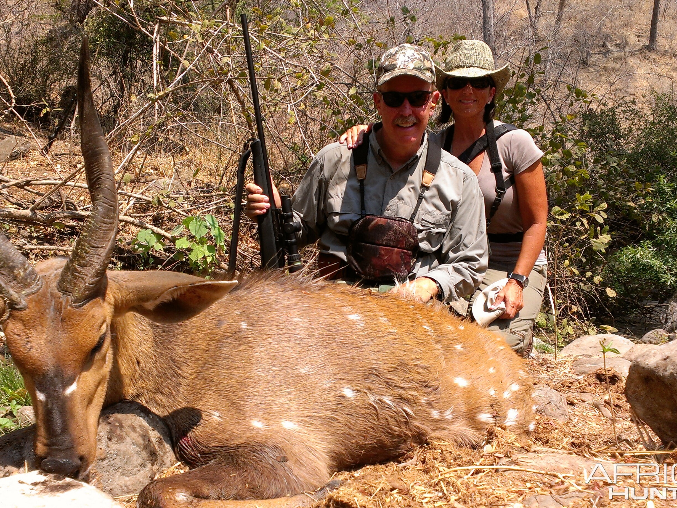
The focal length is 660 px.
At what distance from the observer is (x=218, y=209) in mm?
8246

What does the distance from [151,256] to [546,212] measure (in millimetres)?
4509

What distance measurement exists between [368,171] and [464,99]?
1148 millimetres

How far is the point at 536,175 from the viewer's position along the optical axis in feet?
18.5

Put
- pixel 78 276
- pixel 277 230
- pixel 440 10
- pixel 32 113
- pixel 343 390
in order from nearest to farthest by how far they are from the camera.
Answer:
pixel 78 276 < pixel 343 390 < pixel 277 230 < pixel 32 113 < pixel 440 10

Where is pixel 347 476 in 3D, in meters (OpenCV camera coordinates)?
(0.05, 1.30, 3.85)

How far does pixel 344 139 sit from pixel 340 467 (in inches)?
106

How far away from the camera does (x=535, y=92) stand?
27.7 feet

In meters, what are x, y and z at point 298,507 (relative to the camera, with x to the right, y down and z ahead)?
(-0.21, 1.31, 3.40)

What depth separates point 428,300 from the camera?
4.87 metres

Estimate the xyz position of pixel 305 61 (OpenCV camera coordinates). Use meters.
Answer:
(-0.39, -2.32, 7.92)

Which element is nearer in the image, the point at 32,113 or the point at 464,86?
the point at 464,86

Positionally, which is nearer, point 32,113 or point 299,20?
point 299,20

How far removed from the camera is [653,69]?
78.6ft

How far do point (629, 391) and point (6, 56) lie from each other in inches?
504

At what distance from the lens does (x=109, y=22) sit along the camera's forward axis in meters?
11.8

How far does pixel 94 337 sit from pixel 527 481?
227 cm

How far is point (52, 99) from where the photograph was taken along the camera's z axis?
13106mm

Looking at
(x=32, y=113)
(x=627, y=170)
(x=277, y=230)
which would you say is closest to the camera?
(x=277, y=230)

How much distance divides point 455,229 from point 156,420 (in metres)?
2.72

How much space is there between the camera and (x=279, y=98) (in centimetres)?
806

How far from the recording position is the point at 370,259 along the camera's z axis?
494cm

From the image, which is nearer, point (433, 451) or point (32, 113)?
point (433, 451)
